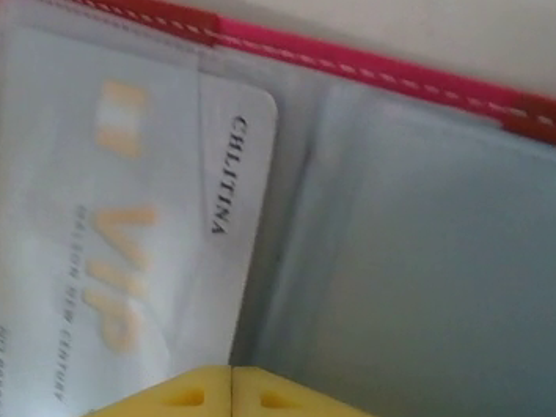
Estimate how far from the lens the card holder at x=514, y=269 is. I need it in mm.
85 mm
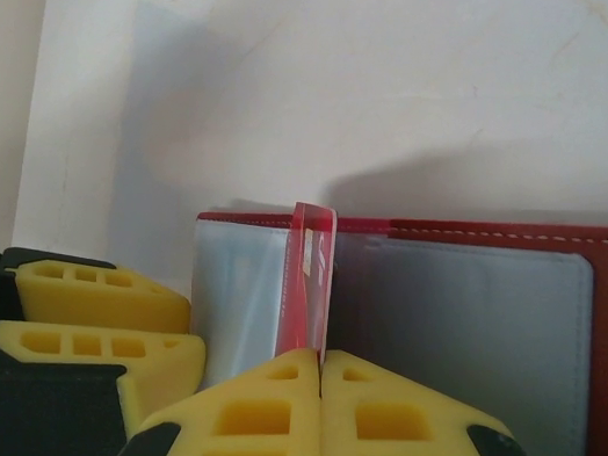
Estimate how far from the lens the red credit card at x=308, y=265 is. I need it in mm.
112 mm
